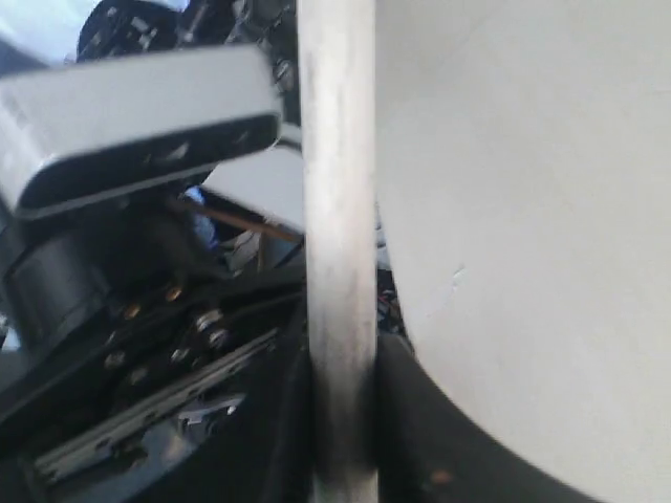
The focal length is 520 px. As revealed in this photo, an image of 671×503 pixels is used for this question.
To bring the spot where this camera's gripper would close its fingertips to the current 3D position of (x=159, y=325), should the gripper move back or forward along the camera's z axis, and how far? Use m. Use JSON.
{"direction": "forward", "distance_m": 0.063}

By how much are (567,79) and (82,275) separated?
1.481 ft

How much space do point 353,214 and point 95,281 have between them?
12.6 centimetres

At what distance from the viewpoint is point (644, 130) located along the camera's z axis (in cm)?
39.5

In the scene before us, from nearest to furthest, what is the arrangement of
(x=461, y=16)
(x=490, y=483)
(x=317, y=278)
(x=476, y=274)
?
(x=490, y=483), (x=317, y=278), (x=476, y=274), (x=461, y=16)

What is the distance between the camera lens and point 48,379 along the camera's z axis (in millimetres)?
166

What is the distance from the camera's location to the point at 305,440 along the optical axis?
0.097 meters

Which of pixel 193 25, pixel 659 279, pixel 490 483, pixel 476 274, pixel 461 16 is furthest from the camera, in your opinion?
pixel 193 25

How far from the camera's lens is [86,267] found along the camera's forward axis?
0.181m

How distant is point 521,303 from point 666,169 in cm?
14.0

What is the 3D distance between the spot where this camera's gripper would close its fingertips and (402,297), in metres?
0.421

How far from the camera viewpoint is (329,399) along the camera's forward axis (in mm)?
98

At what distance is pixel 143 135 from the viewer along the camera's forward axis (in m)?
0.155

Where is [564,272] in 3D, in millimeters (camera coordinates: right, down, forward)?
(176, 31, 396)

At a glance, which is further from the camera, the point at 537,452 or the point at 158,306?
the point at 537,452

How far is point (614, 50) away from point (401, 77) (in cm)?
32.5

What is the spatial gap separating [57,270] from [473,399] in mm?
333

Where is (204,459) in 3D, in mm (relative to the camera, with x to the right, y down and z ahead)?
(-18, 31, 72)

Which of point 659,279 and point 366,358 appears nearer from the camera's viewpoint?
point 366,358

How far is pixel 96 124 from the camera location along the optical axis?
0.150m

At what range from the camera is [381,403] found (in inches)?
3.91

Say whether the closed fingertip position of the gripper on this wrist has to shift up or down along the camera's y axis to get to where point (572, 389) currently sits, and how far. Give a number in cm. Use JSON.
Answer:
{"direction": "down", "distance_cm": 7.3}

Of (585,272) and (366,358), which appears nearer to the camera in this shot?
(366,358)

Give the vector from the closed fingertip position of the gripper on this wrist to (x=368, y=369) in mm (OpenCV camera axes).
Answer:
(5, -8, -21)

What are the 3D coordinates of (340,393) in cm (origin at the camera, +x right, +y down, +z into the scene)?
(0.1, 3.0, 9.8)

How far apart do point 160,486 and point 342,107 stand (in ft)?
0.200

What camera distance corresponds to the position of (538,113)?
48.9cm
